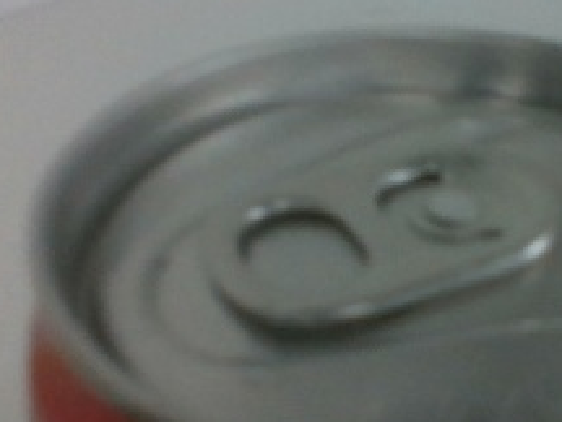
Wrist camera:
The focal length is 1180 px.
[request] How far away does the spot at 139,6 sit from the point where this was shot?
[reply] About 18.6 inches.
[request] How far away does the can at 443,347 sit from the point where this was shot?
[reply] About 10.1 inches.
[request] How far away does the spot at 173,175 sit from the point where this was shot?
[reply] About 13.3 inches.
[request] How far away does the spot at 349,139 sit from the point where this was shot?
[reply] About 13.4 inches.
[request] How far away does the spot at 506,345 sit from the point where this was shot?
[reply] About 10.1 inches.
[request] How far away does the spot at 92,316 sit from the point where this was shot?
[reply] About 11.2 inches.
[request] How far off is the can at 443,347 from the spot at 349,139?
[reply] About 3.9 inches.
